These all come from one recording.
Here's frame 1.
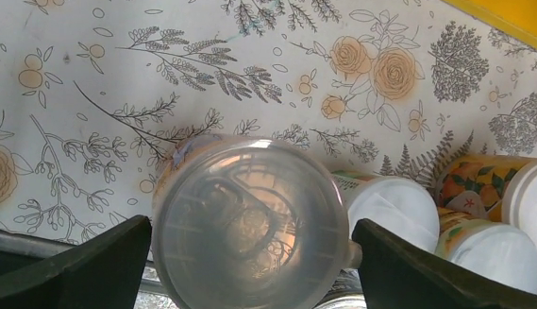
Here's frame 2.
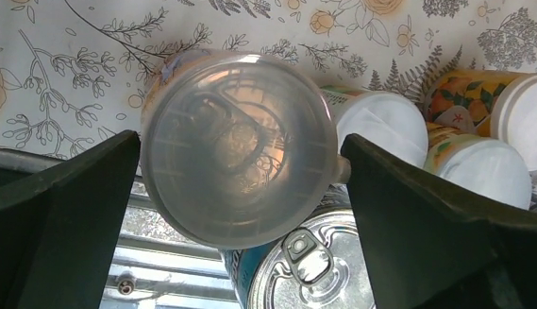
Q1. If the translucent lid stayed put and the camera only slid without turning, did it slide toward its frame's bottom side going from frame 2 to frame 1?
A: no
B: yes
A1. A

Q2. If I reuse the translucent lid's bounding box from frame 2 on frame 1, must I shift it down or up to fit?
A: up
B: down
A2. B

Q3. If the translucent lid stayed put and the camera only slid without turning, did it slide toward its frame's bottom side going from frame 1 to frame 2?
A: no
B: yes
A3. B

